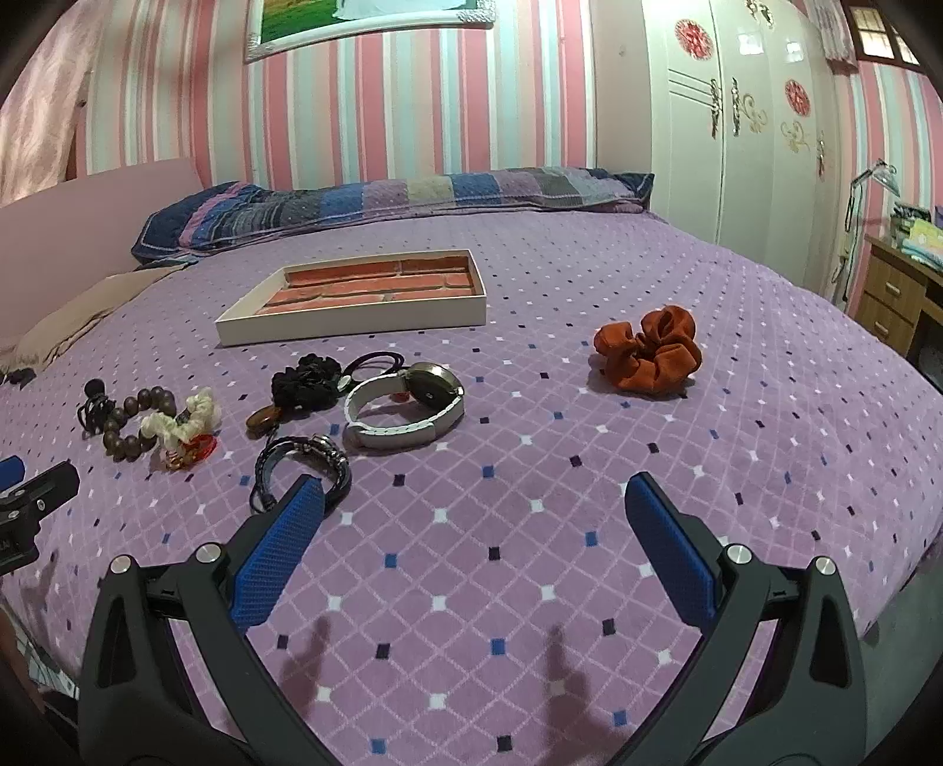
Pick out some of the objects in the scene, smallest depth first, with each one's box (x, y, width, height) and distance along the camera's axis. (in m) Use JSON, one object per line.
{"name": "cream scrunchie", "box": [140, 387, 81, 68], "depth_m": 0.220}
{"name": "white wristwatch", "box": [344, 362, 120, 88], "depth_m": 0.242}
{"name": "orange scrunchie", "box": [594, 305, 108, 90], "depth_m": 0.253}
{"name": "black scrunchie", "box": [272, 354, 70, 58], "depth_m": 0.266}
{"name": "black hair tie", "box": [338, 351, 67, 44], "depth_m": 0.280}
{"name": "white shallow box", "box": [215, 249, 272, 97], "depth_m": 0.367}
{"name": "striped blue blanket", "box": [131, 167, 523, 98], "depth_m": 1.151}

